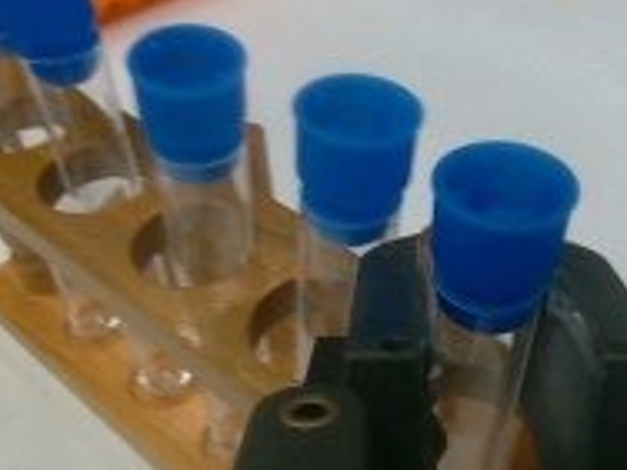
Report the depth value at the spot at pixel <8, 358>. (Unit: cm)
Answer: 23
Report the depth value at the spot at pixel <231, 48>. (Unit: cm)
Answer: 10
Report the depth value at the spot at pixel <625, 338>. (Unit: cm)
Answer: 7
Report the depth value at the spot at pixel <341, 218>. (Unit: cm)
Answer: 8
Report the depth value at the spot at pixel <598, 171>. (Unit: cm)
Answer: 27
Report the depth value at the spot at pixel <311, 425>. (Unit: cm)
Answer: 7
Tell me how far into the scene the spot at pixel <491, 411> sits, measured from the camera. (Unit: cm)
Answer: 8
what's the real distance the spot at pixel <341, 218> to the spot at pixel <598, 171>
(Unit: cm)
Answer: 22
